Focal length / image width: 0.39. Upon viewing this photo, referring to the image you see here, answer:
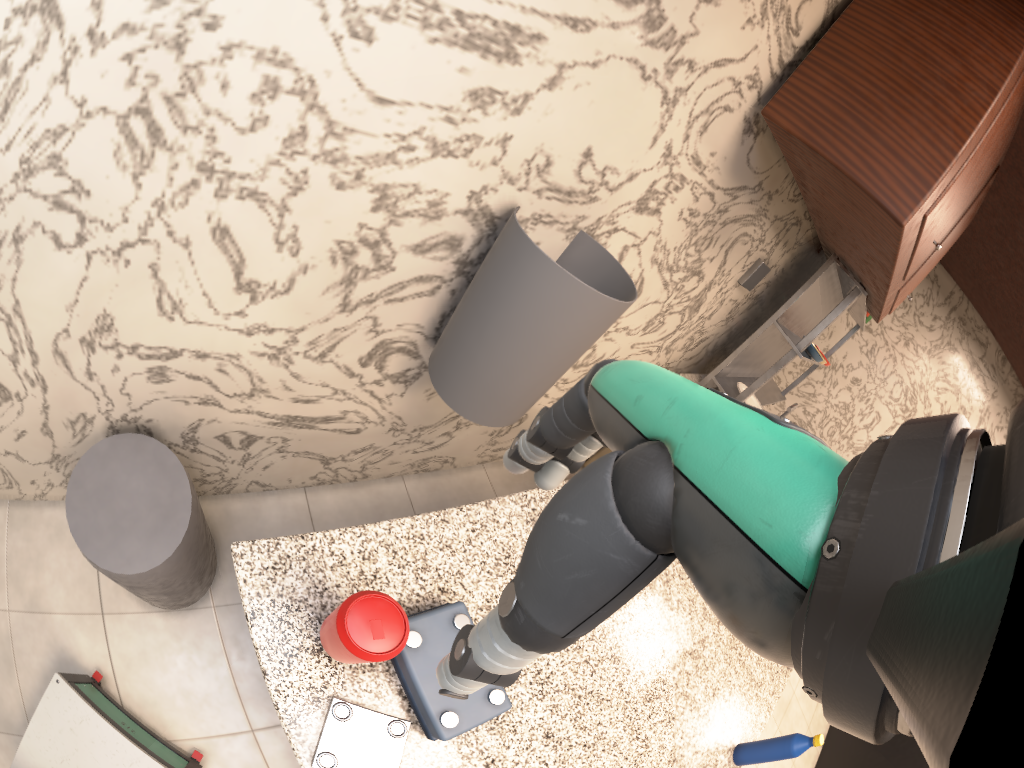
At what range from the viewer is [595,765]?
52.0cm

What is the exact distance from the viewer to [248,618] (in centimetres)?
44.3

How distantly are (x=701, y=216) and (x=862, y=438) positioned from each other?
10.943ft

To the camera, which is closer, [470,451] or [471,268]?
[471,268]

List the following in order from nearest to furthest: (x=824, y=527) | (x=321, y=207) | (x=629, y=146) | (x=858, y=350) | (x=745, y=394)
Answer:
(x=824, y=527) → (x=321, y=207) → (x=629, y=146) → (x=745, y=394) → (x=858, y=350)

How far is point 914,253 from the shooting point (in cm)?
68.9

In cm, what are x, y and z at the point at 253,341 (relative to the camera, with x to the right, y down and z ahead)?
(-57.8, -9.5, 76.0)

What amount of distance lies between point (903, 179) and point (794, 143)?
1.012 ft

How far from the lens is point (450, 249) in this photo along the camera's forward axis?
0.816 metres

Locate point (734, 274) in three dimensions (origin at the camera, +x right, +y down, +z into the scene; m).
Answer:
(0.934, -0.460, 1.452)

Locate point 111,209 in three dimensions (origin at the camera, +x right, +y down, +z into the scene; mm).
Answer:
(-653, -285, 367)

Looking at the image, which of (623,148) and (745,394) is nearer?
(623,148)

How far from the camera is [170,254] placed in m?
0.499

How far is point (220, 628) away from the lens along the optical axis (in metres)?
0.901

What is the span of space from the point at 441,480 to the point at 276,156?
1.557 meters

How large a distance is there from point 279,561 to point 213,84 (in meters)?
0.740

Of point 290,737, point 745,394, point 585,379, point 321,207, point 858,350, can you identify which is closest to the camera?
point 585,379

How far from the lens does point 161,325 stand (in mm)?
591

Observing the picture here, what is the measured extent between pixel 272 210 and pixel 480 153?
387 mm

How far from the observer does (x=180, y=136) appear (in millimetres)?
363

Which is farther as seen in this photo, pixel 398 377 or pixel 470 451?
pixel 470 451

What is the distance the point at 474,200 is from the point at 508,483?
1.551 meters

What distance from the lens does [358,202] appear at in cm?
62.7
